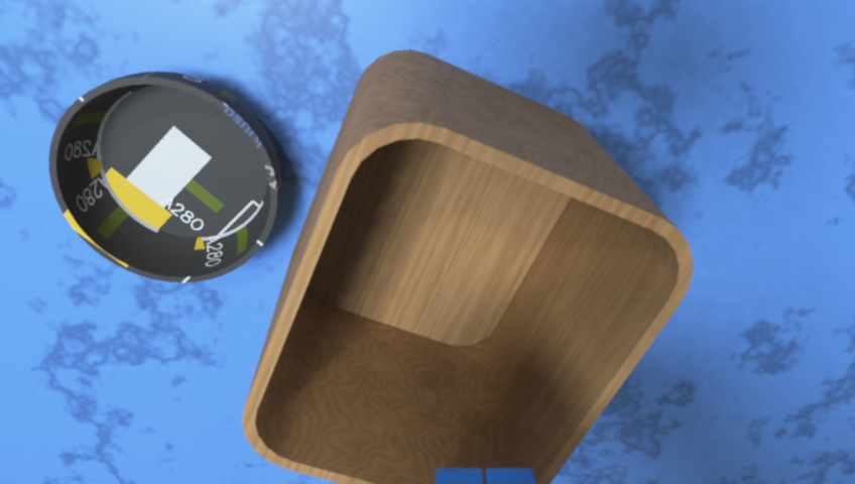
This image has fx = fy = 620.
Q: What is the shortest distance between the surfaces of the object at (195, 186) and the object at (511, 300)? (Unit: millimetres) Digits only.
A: 9
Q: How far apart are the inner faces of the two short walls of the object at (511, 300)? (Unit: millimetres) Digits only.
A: 88
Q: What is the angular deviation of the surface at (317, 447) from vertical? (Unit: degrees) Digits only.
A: 0
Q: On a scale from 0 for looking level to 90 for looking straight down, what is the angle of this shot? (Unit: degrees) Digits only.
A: 63
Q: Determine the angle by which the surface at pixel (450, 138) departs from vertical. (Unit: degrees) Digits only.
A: 90
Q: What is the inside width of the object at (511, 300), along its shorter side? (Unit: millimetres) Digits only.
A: 73
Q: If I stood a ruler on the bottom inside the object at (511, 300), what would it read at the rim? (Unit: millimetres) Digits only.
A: 71
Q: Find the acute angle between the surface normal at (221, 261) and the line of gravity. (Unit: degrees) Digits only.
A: 86
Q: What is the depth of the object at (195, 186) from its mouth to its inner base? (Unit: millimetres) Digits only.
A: 19
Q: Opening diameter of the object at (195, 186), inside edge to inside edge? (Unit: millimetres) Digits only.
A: 58
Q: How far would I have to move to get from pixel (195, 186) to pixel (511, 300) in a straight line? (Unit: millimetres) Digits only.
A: 111
